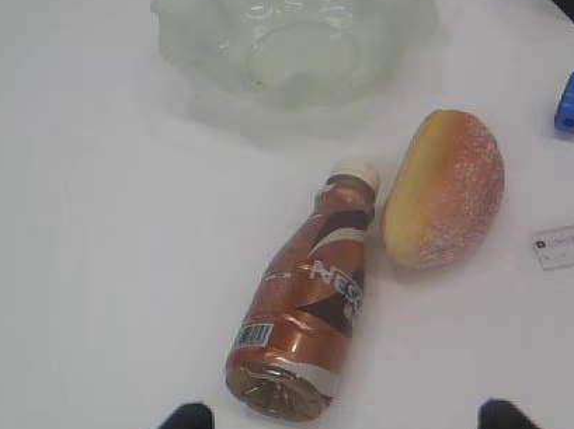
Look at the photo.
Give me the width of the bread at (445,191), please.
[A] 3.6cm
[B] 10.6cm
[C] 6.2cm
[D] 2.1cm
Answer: C
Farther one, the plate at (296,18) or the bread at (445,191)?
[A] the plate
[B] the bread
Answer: A
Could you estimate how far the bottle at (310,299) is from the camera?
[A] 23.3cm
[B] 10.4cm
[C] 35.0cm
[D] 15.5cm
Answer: C
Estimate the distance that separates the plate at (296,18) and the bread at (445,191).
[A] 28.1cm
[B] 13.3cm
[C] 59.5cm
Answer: A
